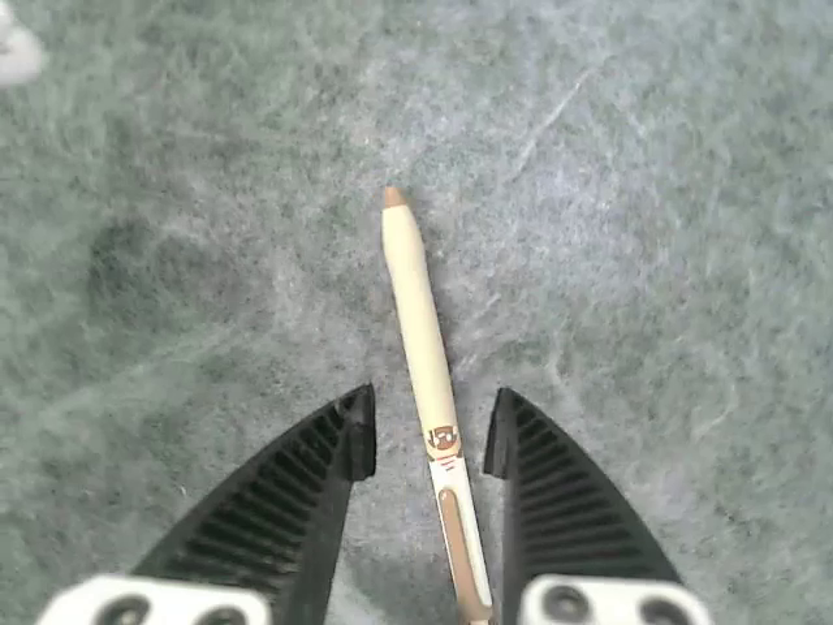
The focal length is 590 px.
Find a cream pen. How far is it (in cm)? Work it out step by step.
Pixel: (410, 288)
Opposite edges: (417, 410), (454, 402)
Apparent span = √((454 − 417)² + (410 − 402)²) = 38 px
True span ≈ 1.1 cm
Depth = focal length × true span ÷ apparent span = 590 × 1.1 ÷ 38 = 17.1 cm
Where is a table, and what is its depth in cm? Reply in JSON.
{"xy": [651, 195], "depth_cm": 16.8}
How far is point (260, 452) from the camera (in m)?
0.107
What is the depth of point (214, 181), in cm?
16.6
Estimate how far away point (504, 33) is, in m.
0.162
